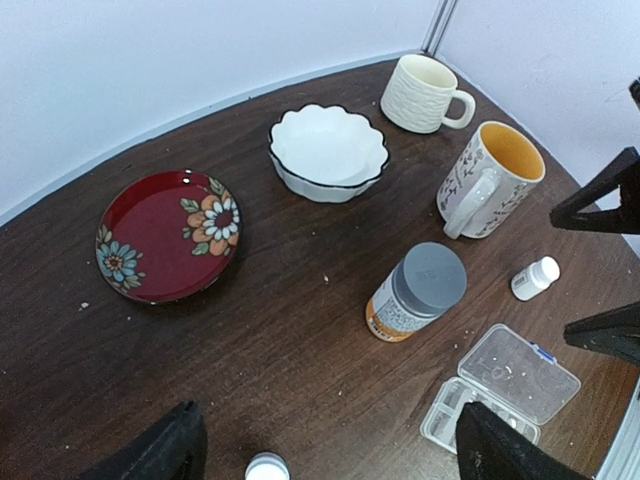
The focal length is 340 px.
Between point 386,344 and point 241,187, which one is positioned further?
point 241,187

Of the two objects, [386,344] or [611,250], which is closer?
[386,344]

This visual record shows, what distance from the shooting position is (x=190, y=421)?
0.277 ft

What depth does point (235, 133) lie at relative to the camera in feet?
1.358

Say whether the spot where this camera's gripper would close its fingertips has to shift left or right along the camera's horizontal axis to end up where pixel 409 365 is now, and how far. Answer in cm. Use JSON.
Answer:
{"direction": "right", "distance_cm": 7.6}

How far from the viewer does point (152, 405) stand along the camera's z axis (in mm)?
247

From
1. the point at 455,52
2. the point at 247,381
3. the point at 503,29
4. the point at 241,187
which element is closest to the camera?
the point at 247,381

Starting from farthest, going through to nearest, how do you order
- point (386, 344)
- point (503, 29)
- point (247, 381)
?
1. point (503, 29)
2. point (386, 344)
3. point (247, 381)

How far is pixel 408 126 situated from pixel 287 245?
0.864 ft

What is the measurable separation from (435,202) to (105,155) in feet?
1.453

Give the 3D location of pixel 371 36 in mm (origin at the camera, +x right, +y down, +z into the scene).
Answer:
(79, -403, 545)

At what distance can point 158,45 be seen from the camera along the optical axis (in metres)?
0.321

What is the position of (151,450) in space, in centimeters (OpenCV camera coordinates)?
(-4.2, 4.8, 6.3)

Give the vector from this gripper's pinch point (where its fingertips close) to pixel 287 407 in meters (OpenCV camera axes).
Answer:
(-0.038, 0.084, 0.177)

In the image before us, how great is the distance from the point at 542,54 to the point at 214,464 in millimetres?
801

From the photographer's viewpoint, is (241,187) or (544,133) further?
(544,133)

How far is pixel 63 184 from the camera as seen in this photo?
33.7cm

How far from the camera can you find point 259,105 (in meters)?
0.448

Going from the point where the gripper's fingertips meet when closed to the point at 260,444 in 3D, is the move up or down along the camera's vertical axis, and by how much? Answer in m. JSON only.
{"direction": "down", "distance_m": 0.112}

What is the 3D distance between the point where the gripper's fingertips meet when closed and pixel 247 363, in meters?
0.209

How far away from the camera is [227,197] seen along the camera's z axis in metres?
0.343

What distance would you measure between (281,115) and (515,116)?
0.508 metres

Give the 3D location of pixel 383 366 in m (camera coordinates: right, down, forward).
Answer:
(0.051, 0.109, 0.301)

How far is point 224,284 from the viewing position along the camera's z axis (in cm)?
31.5

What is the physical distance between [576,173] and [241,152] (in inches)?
25.22

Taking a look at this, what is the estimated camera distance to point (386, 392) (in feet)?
0.951

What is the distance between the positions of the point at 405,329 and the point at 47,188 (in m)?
0.464
